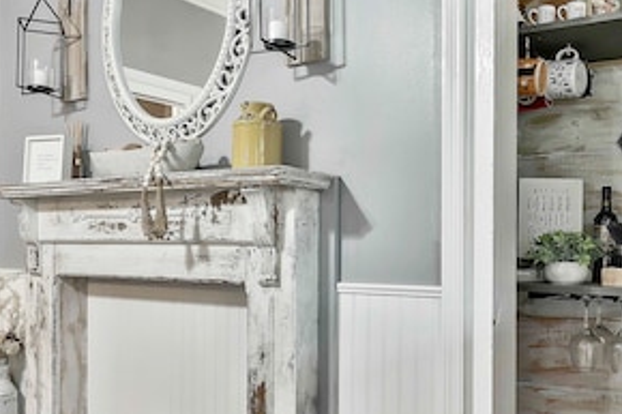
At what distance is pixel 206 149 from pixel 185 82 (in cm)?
25

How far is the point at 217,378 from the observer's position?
7.68ft

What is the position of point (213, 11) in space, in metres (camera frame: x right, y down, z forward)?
(-0.30, -0.62, 2.38)

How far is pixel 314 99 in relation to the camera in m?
2.12

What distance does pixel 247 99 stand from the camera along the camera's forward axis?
229 cm

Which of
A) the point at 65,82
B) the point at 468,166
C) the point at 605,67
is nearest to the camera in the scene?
the point at 468,166

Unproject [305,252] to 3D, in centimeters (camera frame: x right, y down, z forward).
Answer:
(-1, 13, 200)

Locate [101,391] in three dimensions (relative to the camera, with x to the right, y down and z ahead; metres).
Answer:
(-0.76, 0.69, 2.70)

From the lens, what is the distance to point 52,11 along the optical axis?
9.62 feet

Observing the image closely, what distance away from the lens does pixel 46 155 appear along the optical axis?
277cm

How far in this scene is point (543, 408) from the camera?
2415 mm

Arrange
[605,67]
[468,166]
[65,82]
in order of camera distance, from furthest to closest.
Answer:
[65,82], [605,67], [468,166]

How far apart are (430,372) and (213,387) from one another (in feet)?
2.73

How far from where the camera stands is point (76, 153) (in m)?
2.76

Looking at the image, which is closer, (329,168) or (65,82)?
(329,168)

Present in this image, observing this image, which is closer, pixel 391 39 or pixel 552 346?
pixel 391 39

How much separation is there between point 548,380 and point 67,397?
1.75 metres

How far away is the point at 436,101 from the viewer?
1865 millimetres

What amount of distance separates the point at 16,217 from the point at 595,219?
2.29m

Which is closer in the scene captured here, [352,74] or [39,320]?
[352,74]

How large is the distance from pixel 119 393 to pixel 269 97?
4.06 ft

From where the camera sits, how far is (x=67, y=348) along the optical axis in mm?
2690

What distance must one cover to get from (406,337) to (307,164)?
0.61 meters
